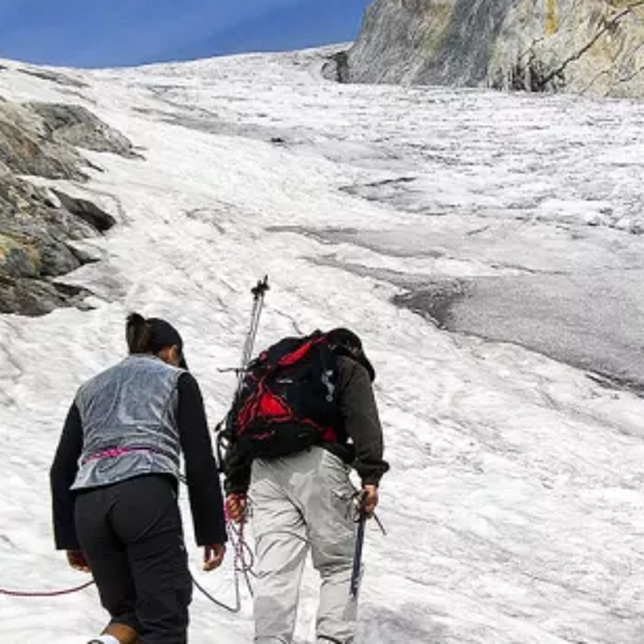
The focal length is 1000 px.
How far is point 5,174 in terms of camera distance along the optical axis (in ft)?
69.9

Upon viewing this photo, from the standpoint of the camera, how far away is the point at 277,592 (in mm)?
6200

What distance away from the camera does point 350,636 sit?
6647 millimetres

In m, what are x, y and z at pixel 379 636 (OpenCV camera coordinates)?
(0.40, 2.28, 7.37)

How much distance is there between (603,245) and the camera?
24.5m

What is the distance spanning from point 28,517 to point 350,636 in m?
4.00

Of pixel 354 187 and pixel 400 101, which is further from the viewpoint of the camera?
pixel 400 101

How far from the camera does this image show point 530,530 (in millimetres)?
10935

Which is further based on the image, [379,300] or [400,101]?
[400,101]

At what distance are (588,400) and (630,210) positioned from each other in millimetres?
14099

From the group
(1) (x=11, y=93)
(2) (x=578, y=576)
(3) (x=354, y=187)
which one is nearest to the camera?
(2) (x=578, y=576)

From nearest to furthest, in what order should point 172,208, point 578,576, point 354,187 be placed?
point 578,576, point 172,208, point 354,187

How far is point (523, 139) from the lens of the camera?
130 ft

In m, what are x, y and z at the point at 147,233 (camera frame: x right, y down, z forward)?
(-4.14, -2.11, 23.31)

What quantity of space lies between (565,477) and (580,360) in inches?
197

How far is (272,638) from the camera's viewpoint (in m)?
6.14

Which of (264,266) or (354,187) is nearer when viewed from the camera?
(264,266)

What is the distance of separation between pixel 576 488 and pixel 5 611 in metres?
7.41

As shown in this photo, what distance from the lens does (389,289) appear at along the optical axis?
68.2 feet

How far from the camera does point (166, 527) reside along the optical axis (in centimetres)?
506

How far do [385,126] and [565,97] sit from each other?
12255 mm

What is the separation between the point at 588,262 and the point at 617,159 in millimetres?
12874

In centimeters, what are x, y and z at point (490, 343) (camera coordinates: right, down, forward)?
(288, 38, 1795)
